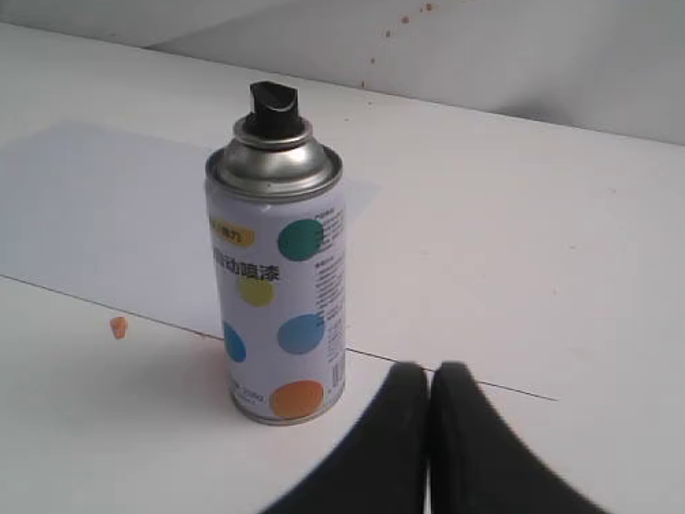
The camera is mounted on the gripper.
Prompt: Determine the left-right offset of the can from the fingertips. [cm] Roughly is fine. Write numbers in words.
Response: Left by six centimetres.

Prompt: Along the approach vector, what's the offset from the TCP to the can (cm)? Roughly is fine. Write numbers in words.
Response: Seventeen centimetres.

